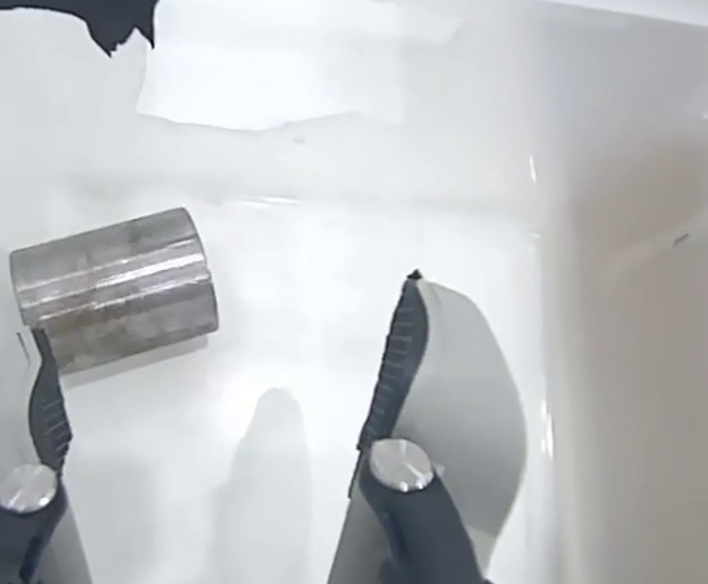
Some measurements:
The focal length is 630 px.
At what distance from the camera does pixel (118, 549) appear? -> 17.1 cm
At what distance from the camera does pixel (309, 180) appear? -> 20.7 cm
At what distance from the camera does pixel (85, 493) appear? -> 17.2 cm
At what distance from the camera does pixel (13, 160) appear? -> 17.6 cm
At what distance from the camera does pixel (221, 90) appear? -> 15.7 cm
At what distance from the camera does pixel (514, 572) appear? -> 19.9 cm
